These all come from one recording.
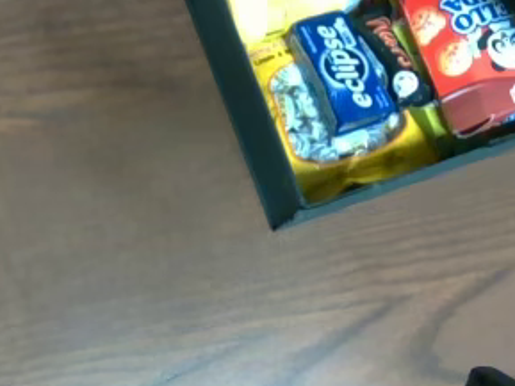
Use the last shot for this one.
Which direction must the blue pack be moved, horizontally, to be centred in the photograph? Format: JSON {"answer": "left"}
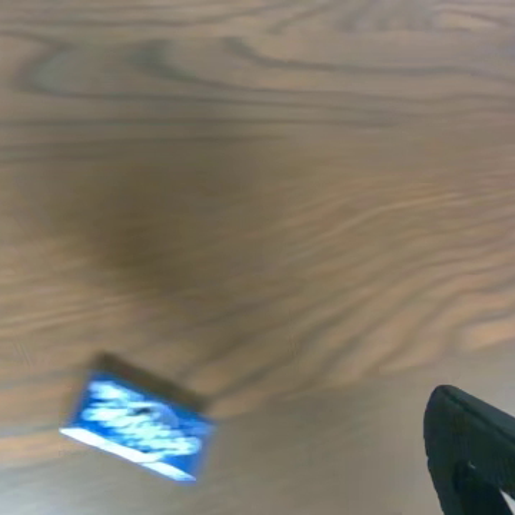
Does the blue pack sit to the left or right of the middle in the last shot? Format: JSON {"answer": "left"}
